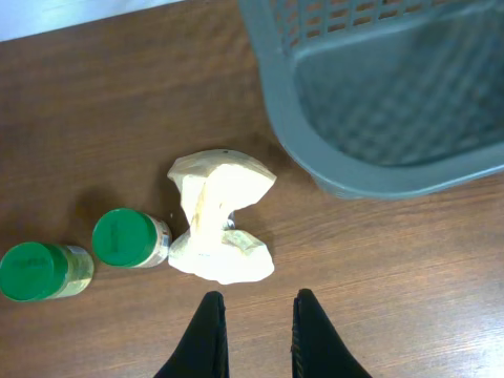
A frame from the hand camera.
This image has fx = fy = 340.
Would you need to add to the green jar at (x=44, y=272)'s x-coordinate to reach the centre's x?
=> yes
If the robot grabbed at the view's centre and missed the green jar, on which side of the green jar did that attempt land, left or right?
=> right
